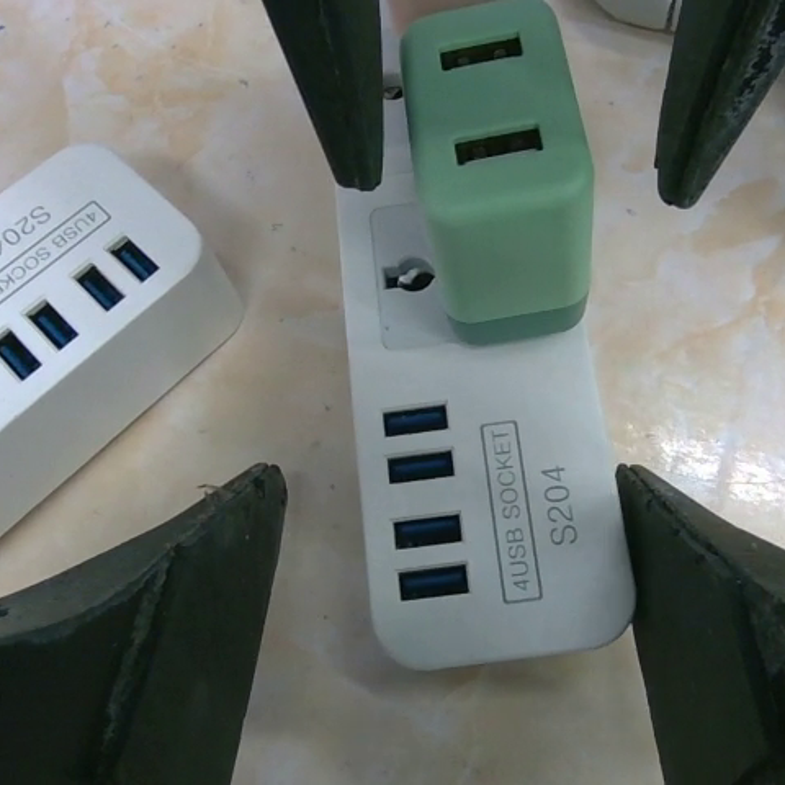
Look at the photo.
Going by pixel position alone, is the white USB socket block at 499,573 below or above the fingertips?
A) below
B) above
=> A) below
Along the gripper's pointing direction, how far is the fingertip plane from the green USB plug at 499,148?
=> 1.4cm
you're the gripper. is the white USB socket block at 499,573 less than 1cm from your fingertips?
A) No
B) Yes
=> A) No
